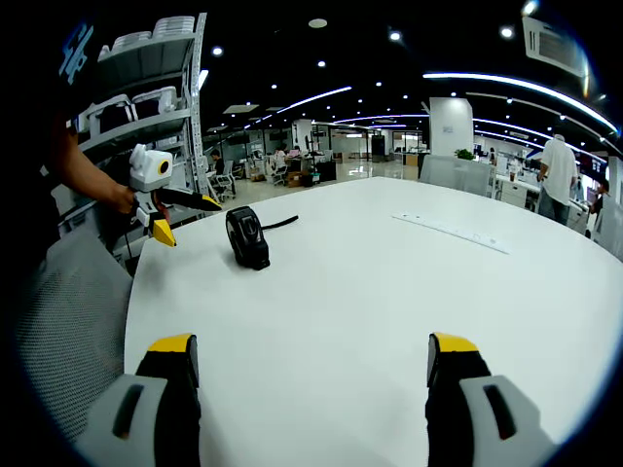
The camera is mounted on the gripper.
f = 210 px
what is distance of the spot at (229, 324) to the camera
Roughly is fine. 21 cm
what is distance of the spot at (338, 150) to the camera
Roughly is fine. 592 cm
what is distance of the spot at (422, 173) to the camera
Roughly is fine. 116 cm
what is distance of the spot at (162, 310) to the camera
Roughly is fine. 22 cm
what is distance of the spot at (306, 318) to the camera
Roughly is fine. 21 cm
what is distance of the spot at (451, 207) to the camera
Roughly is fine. 56 cm
